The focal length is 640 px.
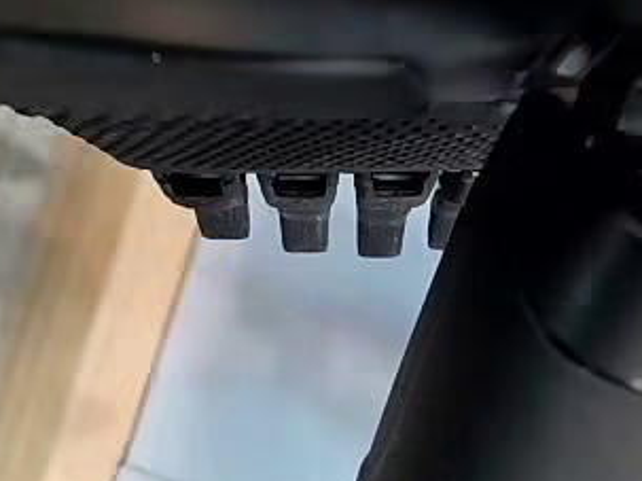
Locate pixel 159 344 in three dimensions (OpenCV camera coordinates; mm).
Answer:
(-137, 89, 553)

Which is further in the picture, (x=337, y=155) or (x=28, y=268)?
(x=28, y=268)

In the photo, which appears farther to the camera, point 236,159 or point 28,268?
point 28,268

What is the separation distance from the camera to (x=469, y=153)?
0.328 ft

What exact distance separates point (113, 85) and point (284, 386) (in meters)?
0.390

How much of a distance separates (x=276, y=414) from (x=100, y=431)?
0.596 ft

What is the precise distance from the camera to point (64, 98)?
6.9 cm

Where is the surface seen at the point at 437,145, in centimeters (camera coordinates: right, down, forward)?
(1.7, -1.4, 9.6)

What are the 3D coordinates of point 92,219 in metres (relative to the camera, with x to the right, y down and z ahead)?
(-0.196, -0.017, 0.569)

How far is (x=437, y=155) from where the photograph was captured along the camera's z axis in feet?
0.333

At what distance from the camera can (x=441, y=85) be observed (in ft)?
0.202

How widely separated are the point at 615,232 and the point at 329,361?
36.7 centimetres

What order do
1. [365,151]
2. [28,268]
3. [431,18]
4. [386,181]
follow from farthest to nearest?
1. [28,268]
2. [386,181]
3. [365,151]
4. [431,18]

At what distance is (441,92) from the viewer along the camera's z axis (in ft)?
0.205

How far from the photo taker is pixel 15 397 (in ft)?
1.865

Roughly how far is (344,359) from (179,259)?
211 millimetres

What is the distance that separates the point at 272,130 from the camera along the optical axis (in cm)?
9.1

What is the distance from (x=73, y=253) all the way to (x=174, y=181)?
48.4cm

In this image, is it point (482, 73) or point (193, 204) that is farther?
point (193, 204)

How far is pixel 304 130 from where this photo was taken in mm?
90

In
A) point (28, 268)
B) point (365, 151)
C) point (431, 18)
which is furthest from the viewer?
point (28, 268)

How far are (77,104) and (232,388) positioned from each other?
0.426m

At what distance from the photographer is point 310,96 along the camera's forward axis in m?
0.065
